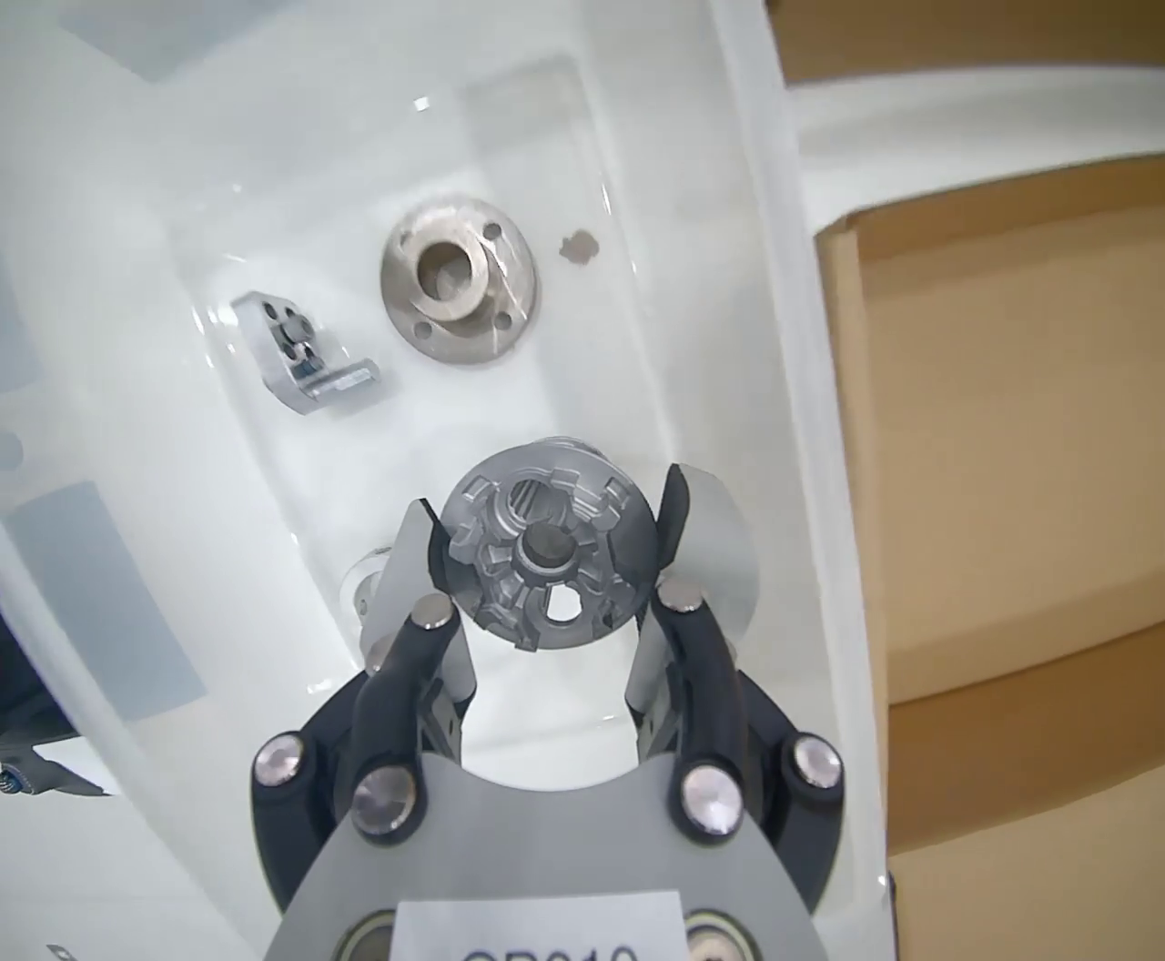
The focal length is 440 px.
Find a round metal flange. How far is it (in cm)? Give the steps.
Pixel: (459, 281)
Opposite edges: (459, 197), (459, 363)
Apparent size = 363 - 197 = 166 px
Real size ~ 6.2 cm
Distance from the camera = focal length * real size / apparent size = 440 * 6.2 / 166 = 16.4 cm
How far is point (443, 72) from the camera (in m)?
0.148
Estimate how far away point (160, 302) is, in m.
0.172
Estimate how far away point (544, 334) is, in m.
0.170
